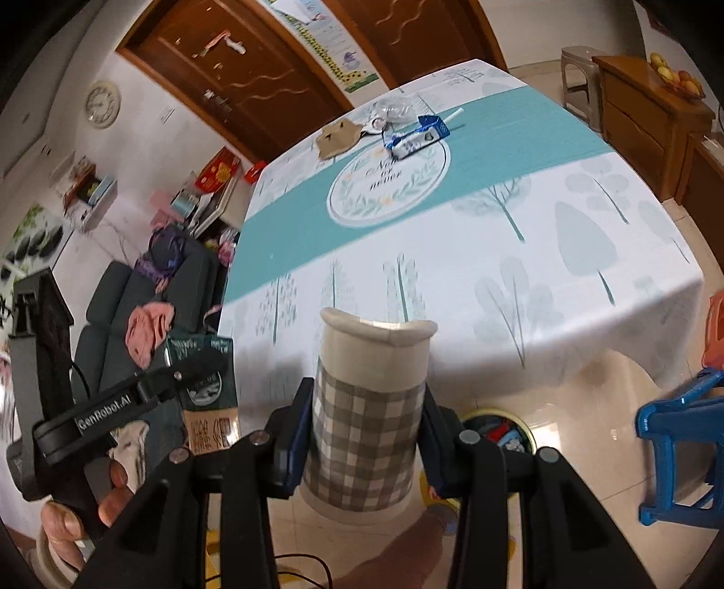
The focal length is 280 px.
**Question:** I'm trying to tell which is farther from the camera, the point at column 486, row 301 or the point at column 339, row 341.
**Answer:** the point at column 486, row 301

**Question:** Give the depth of the point at column 436, row 459 relative to the camera. (in mm)
**Answer:** 72 millimeters

**Question:** How far off is the point at column 564, row 360 from whoever took this picture (mm)?
**Answer:** 199 millimeters

**Question:** Which of these is closer to the viewer: the point at column 134, row 326 or the point at column 497, row 98?
**Answer:** the point at column 497, row 98

**Question:** depth of the point at column 485, row 95
(in mm)
**Answer:** 331 millimeters

**Question:** Next, the distance between the point at column 564, row 360 and the point at column 486, row 301. (in mm)
**Answer:** 95 millimeters

**Question:** distance from the point at column 436, row 459 to the point at column 134, row 326 (mm)?
**Answer:** 1926 millimeters

